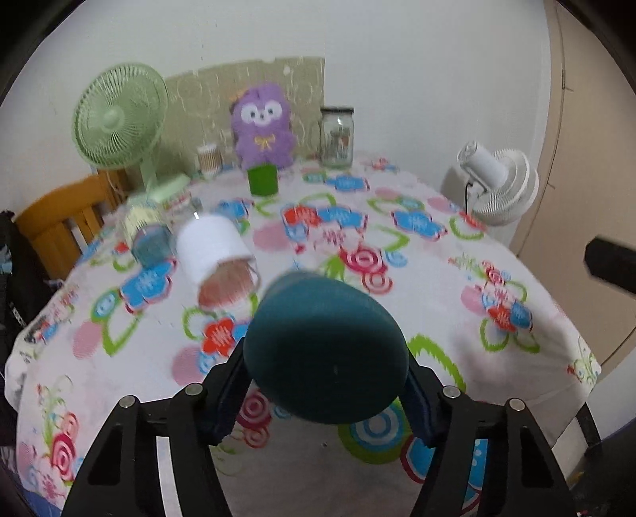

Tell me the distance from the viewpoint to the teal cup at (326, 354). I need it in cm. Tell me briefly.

The depth of the teal cup at (326, 354) is 7.6 centimeters.

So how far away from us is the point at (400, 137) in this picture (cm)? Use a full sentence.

Judging by eye, the point at (400, 137) is 62.4 centimeters from the camera.

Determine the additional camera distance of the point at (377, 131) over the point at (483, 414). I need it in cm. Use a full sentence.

Along the optical axis, the point at (377, 131) is offset behind the point at (483, 414) by 54.1 centimeters.

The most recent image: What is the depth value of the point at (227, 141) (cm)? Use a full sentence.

The z-distance from the camera to the point at (227, 141) is 52.5 centimeters.

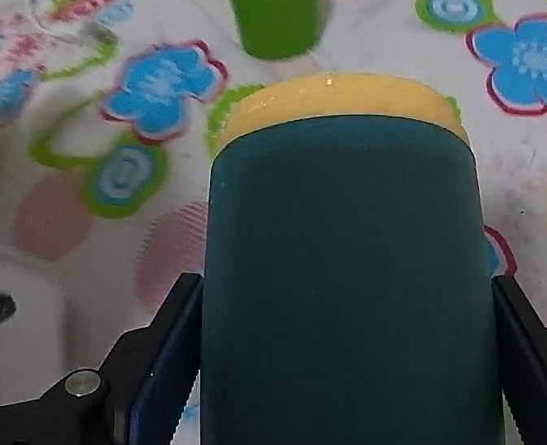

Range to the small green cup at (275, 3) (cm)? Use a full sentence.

Relative to the camera, the small green cup at (275, 3) sits at a depth of 24.1 centimeters.

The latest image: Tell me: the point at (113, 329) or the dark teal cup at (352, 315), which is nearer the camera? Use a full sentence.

From the camera's viewpoint, the closer of the point at (113, 329) and the dark teal cup at (352, 315) is the dark teal cup at (352, 315).

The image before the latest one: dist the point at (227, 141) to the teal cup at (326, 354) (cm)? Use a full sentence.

The segment joining the point at (227, 141) and the teal cup at (326, 354) has a length of 63.0 centimeters.

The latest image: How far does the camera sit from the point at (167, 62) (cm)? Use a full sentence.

Looking through the camera, the point at (167, 62) is about 29.1 centimeters away.

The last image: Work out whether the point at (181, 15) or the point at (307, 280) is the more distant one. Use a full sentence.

Measured from the camera, the farther of the point at (181, 15) and the point at (307, 280) is the point at (181, 15).

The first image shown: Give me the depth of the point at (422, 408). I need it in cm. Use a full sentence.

The picture puts the point at (422, 408) at a depth of 7.0 centimeters.

